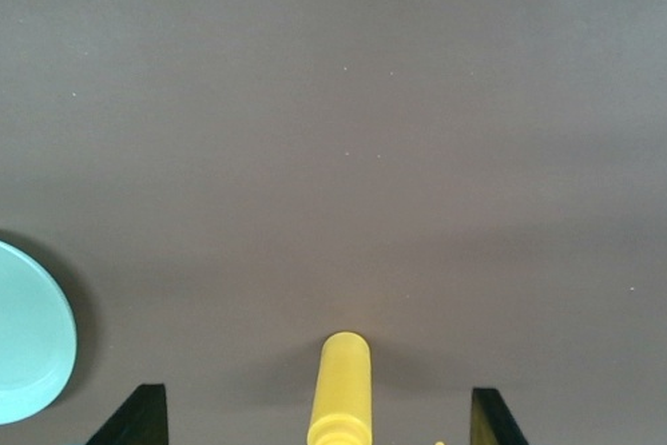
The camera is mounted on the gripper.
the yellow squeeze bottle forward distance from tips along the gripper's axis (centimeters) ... 19.3
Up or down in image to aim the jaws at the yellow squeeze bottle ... down
